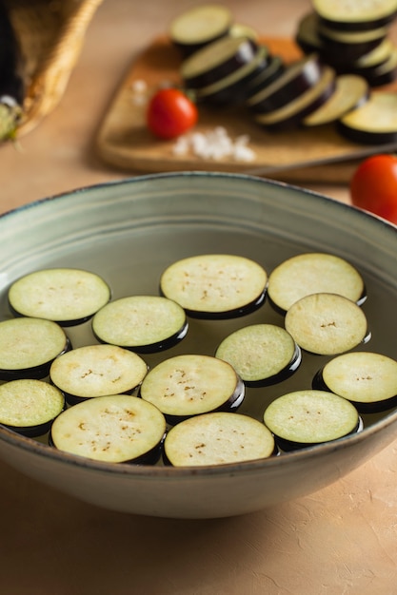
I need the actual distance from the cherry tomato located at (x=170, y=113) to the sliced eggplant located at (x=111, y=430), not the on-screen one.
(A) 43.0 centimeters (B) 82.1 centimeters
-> A
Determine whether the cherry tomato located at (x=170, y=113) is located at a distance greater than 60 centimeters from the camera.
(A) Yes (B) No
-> A
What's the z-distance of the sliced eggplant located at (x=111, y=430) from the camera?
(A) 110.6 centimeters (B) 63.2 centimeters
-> B
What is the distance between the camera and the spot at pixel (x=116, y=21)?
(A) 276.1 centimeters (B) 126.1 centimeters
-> B
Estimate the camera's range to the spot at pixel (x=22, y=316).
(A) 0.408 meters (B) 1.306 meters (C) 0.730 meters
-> C
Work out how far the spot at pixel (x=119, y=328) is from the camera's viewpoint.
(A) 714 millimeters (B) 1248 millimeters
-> A
